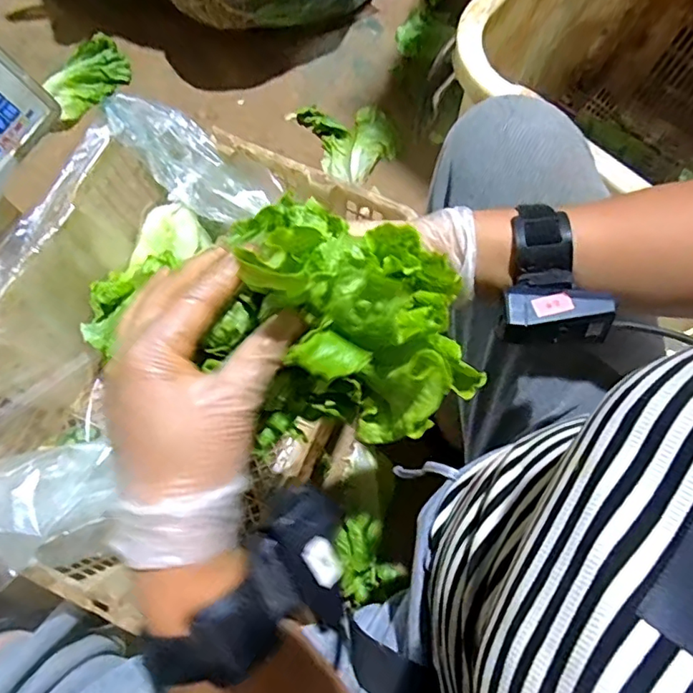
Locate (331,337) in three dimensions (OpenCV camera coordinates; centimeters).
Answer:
(-0.7, -0.4, 26.4)

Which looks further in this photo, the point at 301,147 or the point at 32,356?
the point at 301,147

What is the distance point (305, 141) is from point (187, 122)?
31.9cm

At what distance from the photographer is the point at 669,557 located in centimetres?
18.7

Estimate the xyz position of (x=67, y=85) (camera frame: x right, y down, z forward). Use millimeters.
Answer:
(-443, -415, 862)

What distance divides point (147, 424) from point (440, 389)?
5.32 inches

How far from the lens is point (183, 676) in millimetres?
225

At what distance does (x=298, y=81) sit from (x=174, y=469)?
83.1cm

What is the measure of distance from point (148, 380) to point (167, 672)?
121 mm

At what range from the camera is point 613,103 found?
88.7 cm

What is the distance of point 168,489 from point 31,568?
13.31 inches

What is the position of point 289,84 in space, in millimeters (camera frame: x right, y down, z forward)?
(-94, -435, 898)

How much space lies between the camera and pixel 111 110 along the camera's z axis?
0.56 meters

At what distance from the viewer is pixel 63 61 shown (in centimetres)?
89.5

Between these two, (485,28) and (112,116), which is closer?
(485,28)

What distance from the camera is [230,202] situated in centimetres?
57.2

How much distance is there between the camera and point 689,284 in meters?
0.34

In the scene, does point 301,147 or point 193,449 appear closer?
point 193,449

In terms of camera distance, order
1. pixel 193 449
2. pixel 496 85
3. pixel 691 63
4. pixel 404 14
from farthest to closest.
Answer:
pixel 404 14, pixel 691 63, pixel 496 85, pixel 193 449

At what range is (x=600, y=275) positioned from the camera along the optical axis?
14.17 inches

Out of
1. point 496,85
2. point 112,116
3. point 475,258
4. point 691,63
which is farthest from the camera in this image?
point 691,63

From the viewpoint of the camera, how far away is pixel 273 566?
10.15 inches

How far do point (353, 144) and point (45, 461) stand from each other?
2.120 ft
